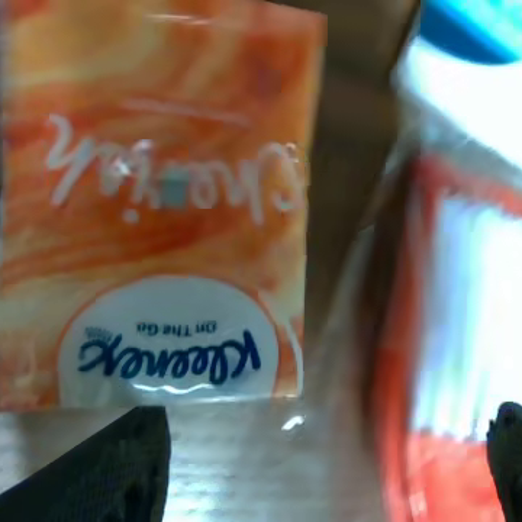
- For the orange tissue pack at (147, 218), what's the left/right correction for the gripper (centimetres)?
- left 3.0 centimetres
